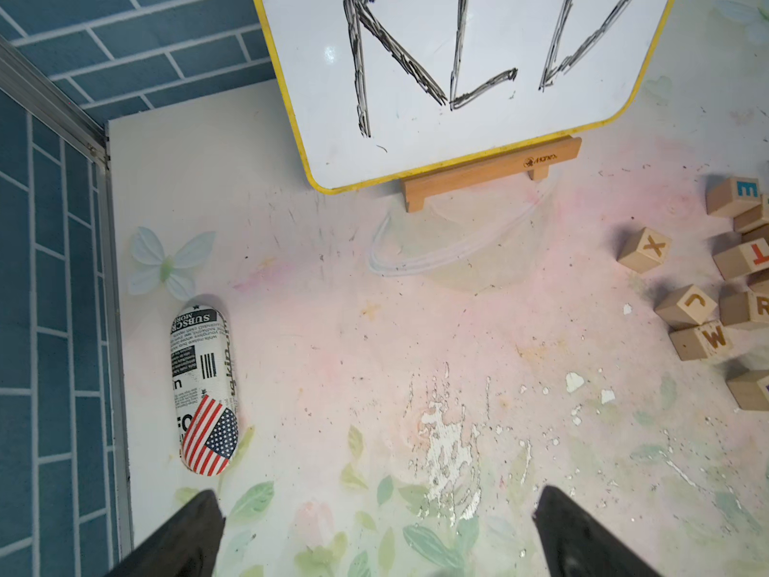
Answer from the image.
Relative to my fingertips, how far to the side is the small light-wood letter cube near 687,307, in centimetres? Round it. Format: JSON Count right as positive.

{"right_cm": 31}

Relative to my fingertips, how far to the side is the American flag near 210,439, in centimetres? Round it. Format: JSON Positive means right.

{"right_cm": -16}

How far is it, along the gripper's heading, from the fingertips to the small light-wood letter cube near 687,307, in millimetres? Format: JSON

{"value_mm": 229}

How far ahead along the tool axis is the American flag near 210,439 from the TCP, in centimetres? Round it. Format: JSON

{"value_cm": 16}

